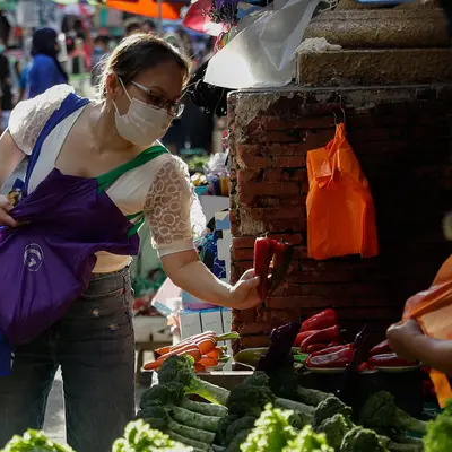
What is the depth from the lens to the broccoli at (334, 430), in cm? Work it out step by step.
Edge pixels: (316, 428), (338, 451)
Actual span across the view ≈ 8.9 cm
Span in the image = √((338 − 316)² + (451 − 428)²) = 32 px
Focal length ≈ 2310 px
Distance from the camera = focal length × actual span ÷ span in the image = 2310 × 8.9 ÷ 32 = 642.5 cm
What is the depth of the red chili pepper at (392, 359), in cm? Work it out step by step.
Edge pixels: (367, 362), (416, 362)
Actual span across the view ≈ 17.4 cm
Span in the image = 416 − 367 = 49 px
Distance from the camera = focal length × actual span ÷ span in the image = 2310 × 17.4 ÷ 49 = 820.3 cm
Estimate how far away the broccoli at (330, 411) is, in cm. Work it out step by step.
Edge pixels: (312, 419), (351, 407)
Actual span across the view ≈ 11.7 cm
Span in the image = √((351 − 312)² + (419 − 407)²) = 41 px
Distance from the camera = focal length × actual span ÷ span in the image = 2310 × 11.7 ÷ 41 = 659.2 cm
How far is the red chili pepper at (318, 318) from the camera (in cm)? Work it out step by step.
Edge pixels: (299, 329), (337, 315)
Actual span across the view ≈ 16.3 cm
Span in the image = √((337 − 299)² + (329 − 315)²) = 40 px
Distance from the camera = focal length × actual span ÷ span in the image = 2310 × 16.3 ÷ 40 = 941.3 cm
